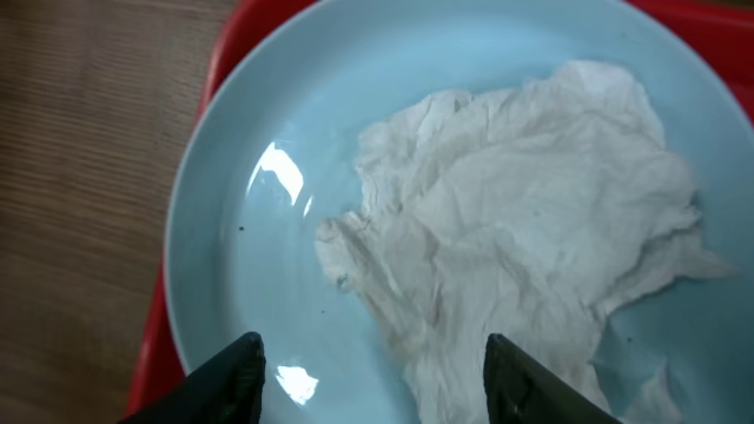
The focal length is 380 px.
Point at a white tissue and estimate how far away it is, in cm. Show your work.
Position in the image: (522, 227)
Edges: (383, 328), (680, 158)
Span in pixels = √((680 - 383)² + (328 - 158)²) = 342 px
True span ≈ 10.7 cm
Distance = focal length × true span / span in pixels = 380 × 10.7 / 342 = 11.9 cm
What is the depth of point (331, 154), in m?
0.143
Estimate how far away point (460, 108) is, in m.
0.130
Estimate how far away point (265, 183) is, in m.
0.144
